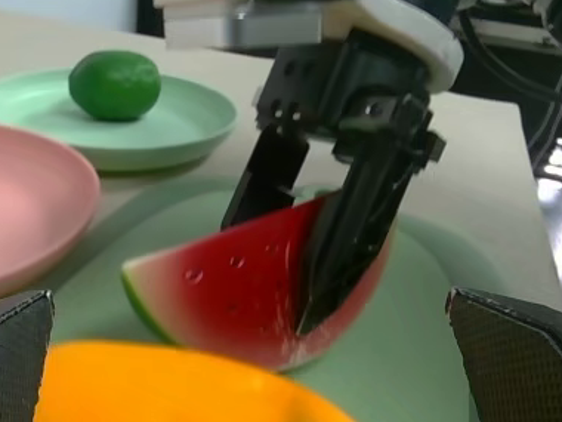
How much is the width of the small green fruit?
A. 12.6 centimeters
B. 2.2 centimeters
C. 7.0 centimeters
D. 3.9 centimeters
Answer: C
Which one is more distant from the lens: the wedge or the small green fruit?
A. the wedge
B. the small green fruit
Answer: B
What's the depth of the mint plate in this frame?
A. 45.0 centimeters
B. 84.7 centimeters
Answer: A
